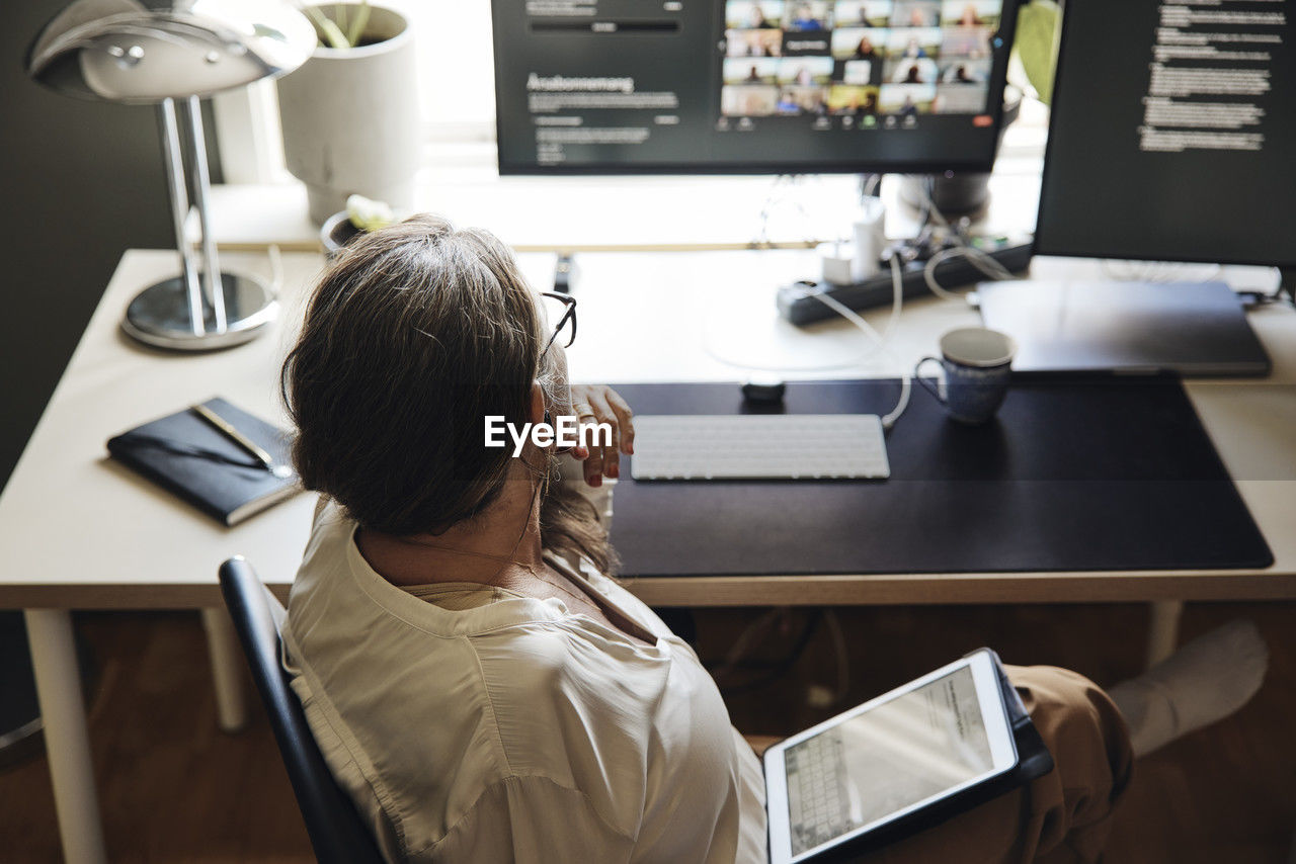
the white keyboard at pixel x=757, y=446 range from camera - 217 cm
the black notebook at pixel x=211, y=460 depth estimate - 210 cm
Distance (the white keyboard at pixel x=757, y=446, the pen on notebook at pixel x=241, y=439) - 56 cm
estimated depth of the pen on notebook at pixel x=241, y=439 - 212 cm
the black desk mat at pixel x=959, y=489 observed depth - 212 cm
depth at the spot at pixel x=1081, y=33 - 225 cm
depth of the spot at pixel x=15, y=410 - 280 cm
